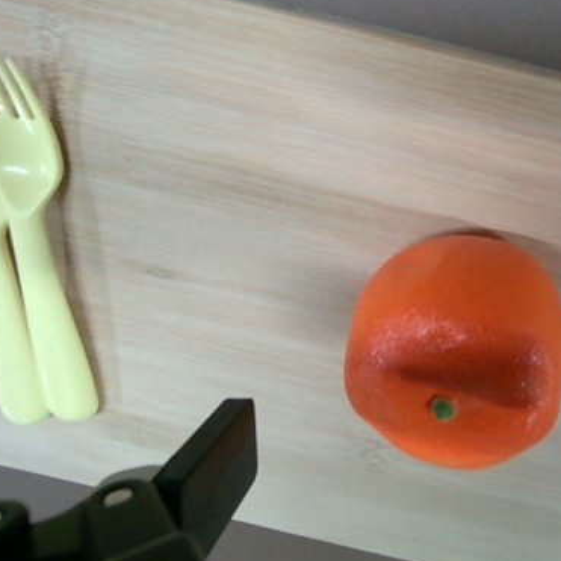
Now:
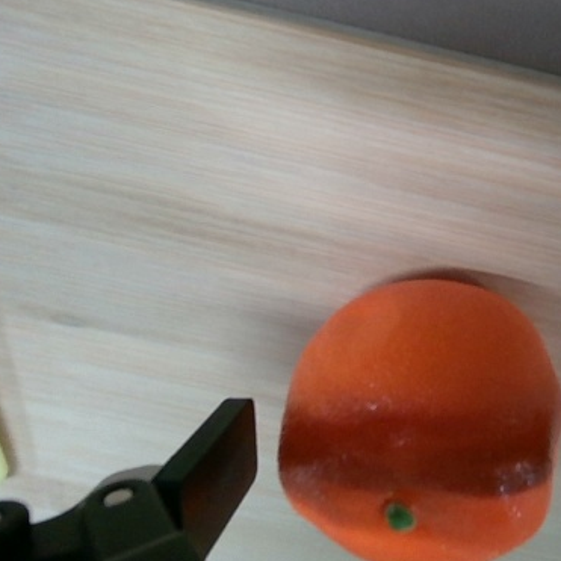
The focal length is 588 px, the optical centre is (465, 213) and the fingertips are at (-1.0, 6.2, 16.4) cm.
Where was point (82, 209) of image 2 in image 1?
[181, 178]
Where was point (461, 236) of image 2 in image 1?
[488, 201]
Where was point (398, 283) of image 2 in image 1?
[437, 239]
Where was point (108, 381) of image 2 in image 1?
[188, 327]
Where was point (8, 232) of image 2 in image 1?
[119, 197]
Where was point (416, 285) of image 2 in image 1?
[453, 238]
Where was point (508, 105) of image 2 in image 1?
[529, 94]
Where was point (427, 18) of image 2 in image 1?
[464, 27]
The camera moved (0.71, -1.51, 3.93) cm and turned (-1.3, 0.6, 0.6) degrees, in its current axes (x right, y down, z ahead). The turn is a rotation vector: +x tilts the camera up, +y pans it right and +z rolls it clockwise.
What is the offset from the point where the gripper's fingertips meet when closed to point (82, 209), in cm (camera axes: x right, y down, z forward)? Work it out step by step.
Same point in image 1: (181, 178)
Lens distortion: small
With the camera's turn undone = (181, 178) rotated by (1.3, -0.6, -0.6) degrees = (172, 167)
Shift in x = 172 - 82 = 90 px
Pixels from centre = 172 - 465 = -293 px
Depth = (focal length * move right - pixels from centre * move ahead) / shift = (588 * 0.71 - (-293) * 3.93) / 90 = (417.48 - (-1151.49)) / 90 = 1568.97 / 90 = 17.4 cm
Right of the camera: about -11.5 cm
Down from the camera: about -0.1 cm
Offset = (right, down, depth) - fingertips = (-11.5, -0.1, 17.4) - (-1.0, 6.2, 16.4) = (-10.5, -6.3, 1.0) cm
Would the fingertips close on that exact spot? no
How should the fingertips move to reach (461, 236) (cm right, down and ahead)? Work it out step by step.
Same point in image 1: (488, 201)
Lens distortion: small
With the camera's turn undone = (488, 201) rotated by (1.3, -0.6, -0.6) degrees = (482, 187)
Shift in y = 187 - 236 = -49 px
Pixels from centre = 187 - 213 = -26 px
Depth = (focal length * move down - pixels from centre * move ahead) / shift = (588 * (-1.51) - (-26) * 3.93) / (-49) = (-887.88 - (-102.18)) / (-49) = -785.7 / (-49) = 16.0 cm
Right of the camera = (x - centre x) * depth / focal length = (461 - 465) * 16.0 / 588 = -0.1 cm
Down from the camera = (y - centre y) * depth / focal length = (236 - 213) * 16.0 / 588 = 0.6 cm
Offset = (right, down, depth) - fingertips = (-0.1, 0.6, 16.0) - (-1.0, 6.2, 16.4) = (0.9, -5.6, -0.4) cm
Would the fingertips close on that exact spot? no
